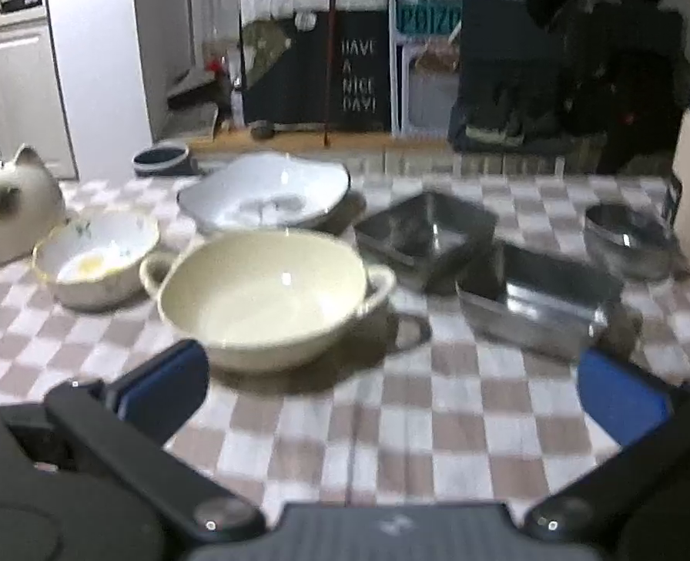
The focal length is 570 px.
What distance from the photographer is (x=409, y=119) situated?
2144 mm

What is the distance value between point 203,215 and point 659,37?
6.360 feet

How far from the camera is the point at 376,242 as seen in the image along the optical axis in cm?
54.3

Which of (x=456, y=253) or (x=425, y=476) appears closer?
(x=425, y=476)

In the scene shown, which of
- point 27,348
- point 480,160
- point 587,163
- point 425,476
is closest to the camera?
point 425,476

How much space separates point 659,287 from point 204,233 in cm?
47.6

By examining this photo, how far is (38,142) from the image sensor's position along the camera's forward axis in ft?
7.543

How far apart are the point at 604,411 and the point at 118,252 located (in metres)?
0.554

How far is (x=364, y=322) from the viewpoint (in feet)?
1.560

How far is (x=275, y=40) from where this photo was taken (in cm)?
208.9

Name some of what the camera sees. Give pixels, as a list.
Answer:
- steel tray (538, 299)

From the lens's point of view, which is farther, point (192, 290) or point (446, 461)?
point (192, 290)

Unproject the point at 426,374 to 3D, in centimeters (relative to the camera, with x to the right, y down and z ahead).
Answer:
(6.0, 7.1, 41.9)

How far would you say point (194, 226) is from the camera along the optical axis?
0.631 m

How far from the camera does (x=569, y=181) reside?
68.0 cm

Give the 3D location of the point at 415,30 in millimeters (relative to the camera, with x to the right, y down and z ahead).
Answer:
(251, -923, 1952)

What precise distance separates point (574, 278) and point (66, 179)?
247.0 cm

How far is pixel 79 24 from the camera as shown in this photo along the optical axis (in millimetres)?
1973
